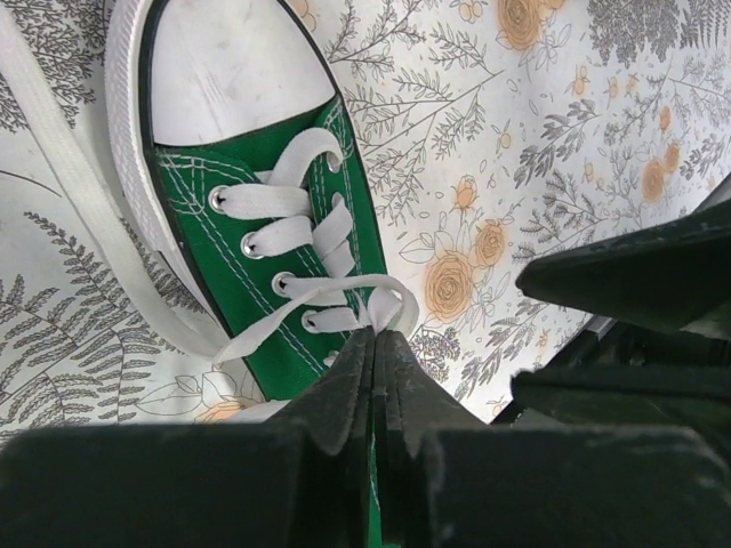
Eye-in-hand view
Ignoring sideways offset, the shoe at (235, 154) is ahead of the fingertips along the approach axis by 5.2 cm.
The horizontal offset in the image from the tool tip to the shoe at (235, 154) is 4.8 cm left.
